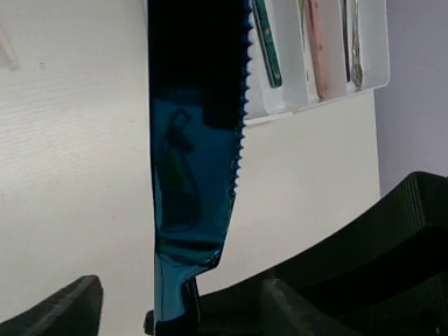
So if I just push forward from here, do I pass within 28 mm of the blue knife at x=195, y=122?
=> No.
